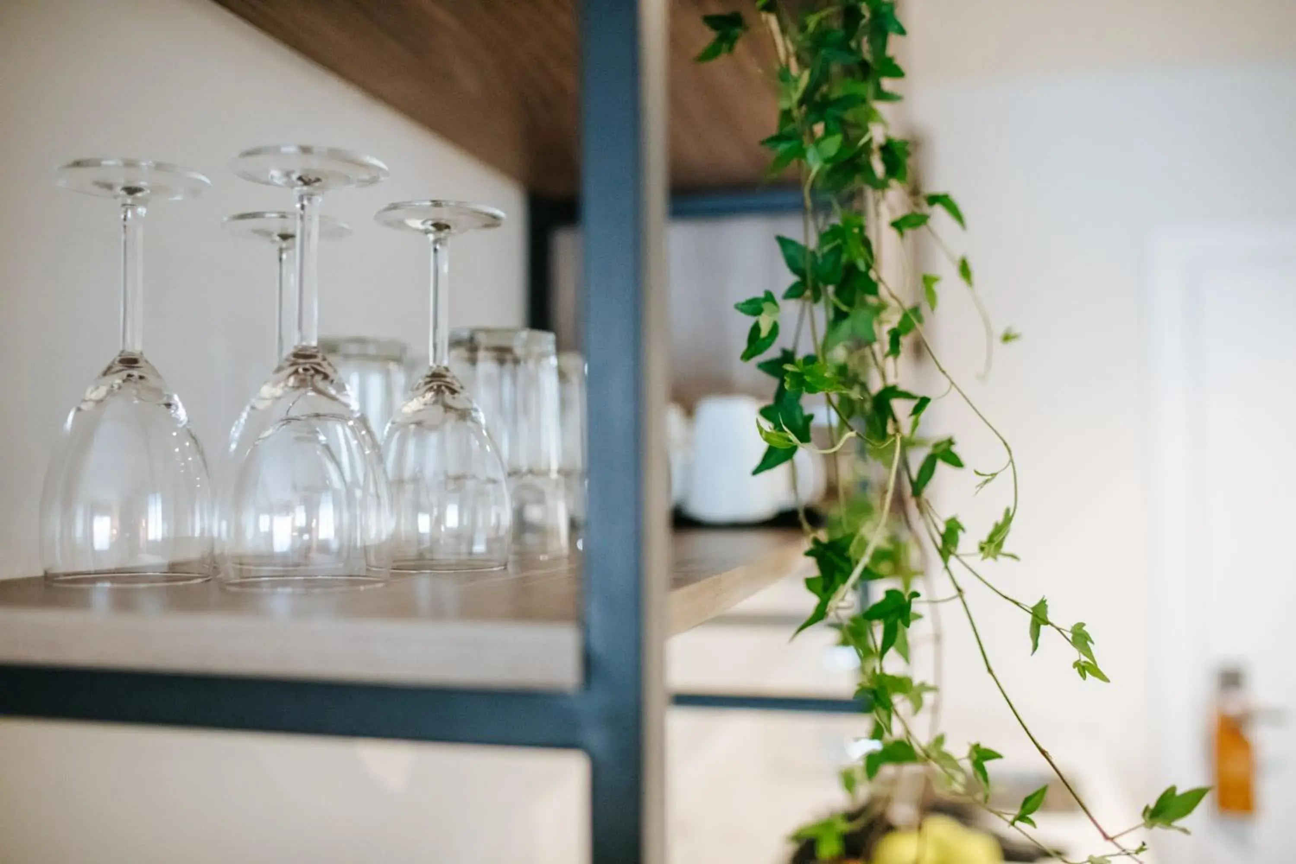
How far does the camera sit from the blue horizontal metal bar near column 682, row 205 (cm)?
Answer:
roughly 149.8 cm
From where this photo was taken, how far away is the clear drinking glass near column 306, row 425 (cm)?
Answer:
roughly 72.1 cm
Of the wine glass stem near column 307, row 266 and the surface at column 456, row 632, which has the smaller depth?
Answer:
the surface at column 456, row 632
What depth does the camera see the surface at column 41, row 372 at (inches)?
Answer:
roughly 31.1 in
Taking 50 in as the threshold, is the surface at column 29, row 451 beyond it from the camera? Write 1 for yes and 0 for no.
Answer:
0
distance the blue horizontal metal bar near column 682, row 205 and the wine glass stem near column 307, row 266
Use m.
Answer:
roughly 0.797 m
